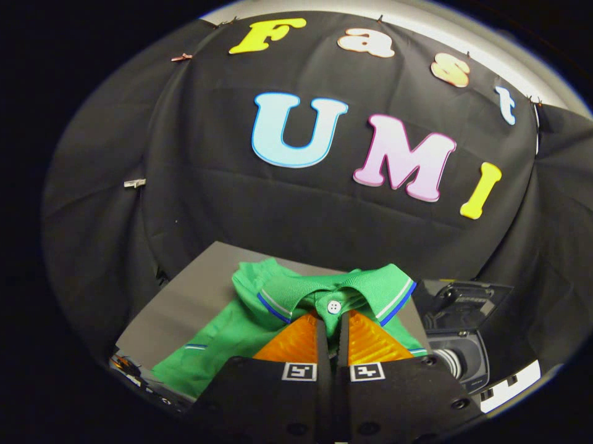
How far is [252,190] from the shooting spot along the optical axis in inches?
29.10

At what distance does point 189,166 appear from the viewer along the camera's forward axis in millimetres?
725

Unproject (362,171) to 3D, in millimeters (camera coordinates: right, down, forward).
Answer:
(225, -205, 659)

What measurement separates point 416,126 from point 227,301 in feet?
2.62

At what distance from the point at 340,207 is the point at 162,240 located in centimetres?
91.6

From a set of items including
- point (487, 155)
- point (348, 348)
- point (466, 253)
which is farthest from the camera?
point (466, 253)

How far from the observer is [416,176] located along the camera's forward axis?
0.63m

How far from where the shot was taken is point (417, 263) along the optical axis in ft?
2.50

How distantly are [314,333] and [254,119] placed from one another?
28.93 inches

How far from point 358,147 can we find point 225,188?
517mm

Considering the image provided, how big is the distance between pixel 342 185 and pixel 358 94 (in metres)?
0.40

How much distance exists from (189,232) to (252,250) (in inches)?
12.99

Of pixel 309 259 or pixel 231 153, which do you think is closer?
pixel 231 153

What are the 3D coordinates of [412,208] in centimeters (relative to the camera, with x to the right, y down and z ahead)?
(43.6, -6.6, 67.8)

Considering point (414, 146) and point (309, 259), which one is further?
point (309, 259)

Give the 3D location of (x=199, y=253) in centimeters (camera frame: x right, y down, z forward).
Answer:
(-48.1, 16.5, 90.4)

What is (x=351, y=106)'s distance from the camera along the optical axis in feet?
1.87

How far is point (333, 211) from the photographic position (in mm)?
730

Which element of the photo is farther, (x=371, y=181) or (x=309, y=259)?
(x=309, y=259)

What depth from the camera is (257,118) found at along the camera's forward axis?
2.029 feet

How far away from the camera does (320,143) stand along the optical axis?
640 millimetres

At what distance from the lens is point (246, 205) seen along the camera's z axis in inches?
30.15

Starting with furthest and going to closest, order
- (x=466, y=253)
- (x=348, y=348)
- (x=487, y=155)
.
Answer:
1. (x=466, y=253)
2. (x=487, y=155)
3. (x=348, y=348)
